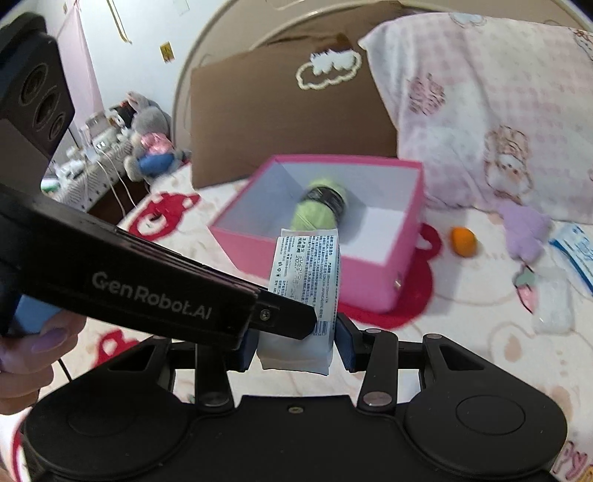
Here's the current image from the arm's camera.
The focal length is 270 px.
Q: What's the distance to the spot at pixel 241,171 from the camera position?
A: 67.3 cm
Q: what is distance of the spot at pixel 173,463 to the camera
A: 3.7 cm
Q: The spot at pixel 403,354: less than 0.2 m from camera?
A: Yep
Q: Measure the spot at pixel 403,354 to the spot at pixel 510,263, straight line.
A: 36.7 cm
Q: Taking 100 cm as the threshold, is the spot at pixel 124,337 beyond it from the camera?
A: Nope
